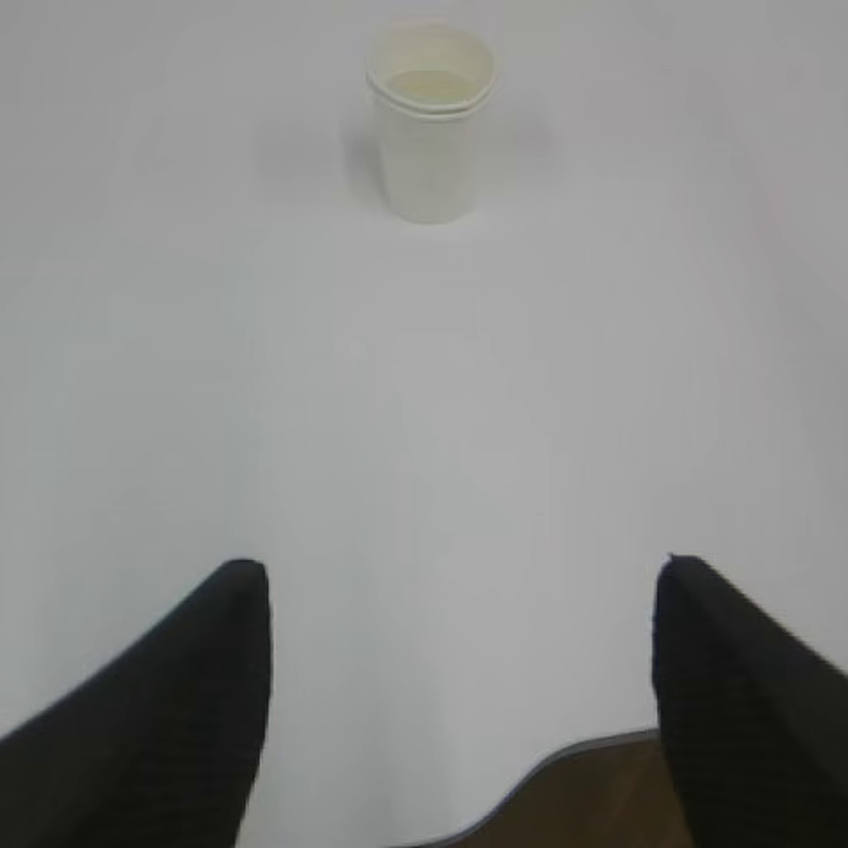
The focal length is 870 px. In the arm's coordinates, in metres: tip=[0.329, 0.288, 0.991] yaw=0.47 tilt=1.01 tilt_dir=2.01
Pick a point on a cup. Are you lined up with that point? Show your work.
Cup: at (430, 121)
Where the gripper would land if lowered straight down: below the image
Gap right in the image ≈ -0.007 m
Gap up in the image ≈ 0.328 m
Image right, in the arm's axes = (cos(yaw), sin(yaw)) = (cos(0.47), sin(0.47)) = (0.892, 0.453)
Image up, in the arm's axes = (-sin(yaw), cos(yaw)) = (-0.453, 0.892)
Move = gap right × image right + gap up × image up = -0.007 × (0.892, 0.453) + 0.328 × (-0.453, 0.892) = (-0.155, 0.289) m
Goal = tip + move = (0.329, 0.288) + (-0.155, 0.289) = (0.174, 0.577) m
Length of the move = √((-0.155)² + 0.289²) = 0.328 m
Lined up (within 0.02 m)? 0.328 ≥ 0.02, so no
